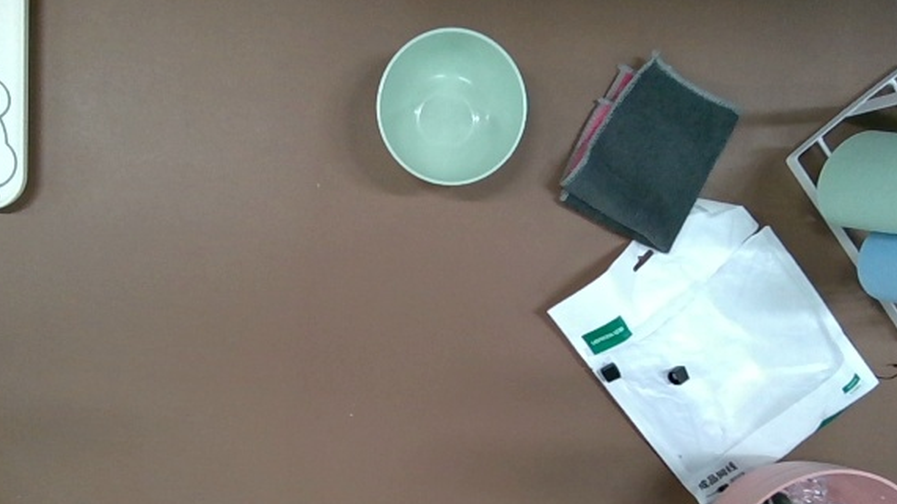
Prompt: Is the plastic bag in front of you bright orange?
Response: No, the plastic bag is mostly white, with some green and black printing.

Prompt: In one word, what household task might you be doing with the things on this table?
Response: Tidying

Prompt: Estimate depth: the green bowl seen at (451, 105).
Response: 52.2 cm.

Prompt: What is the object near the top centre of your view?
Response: It is an empty, pale green bowl.

